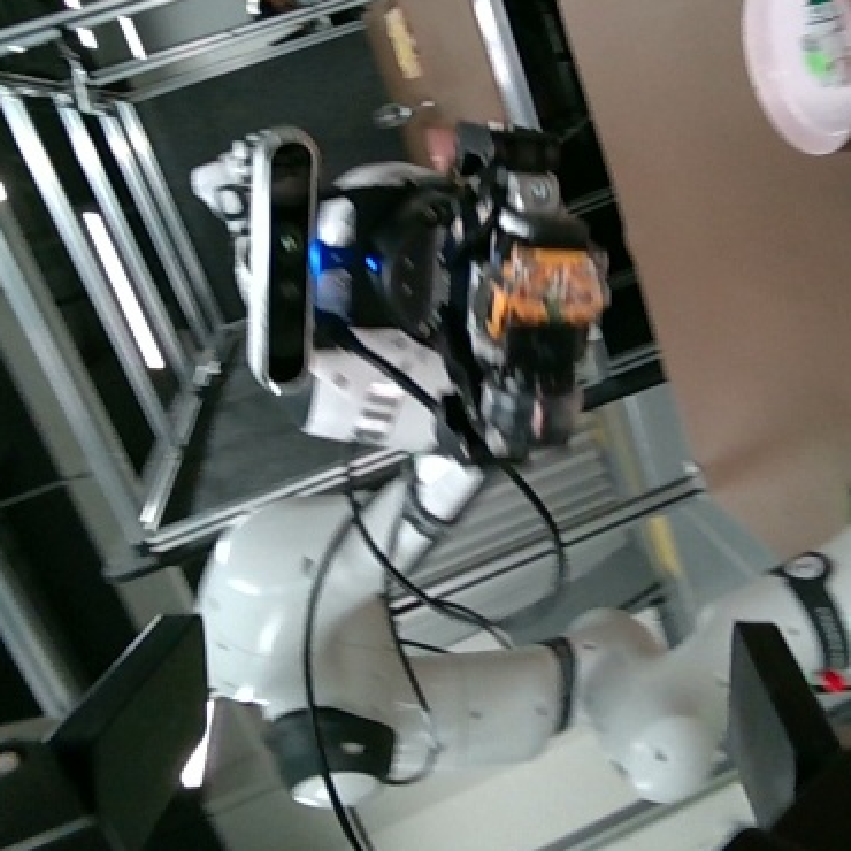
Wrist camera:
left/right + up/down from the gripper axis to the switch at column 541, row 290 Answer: Move 1.5 centimetres to the right and 4.8 centimetres up.
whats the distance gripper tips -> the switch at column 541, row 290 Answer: Close to 20.1 centimetres.
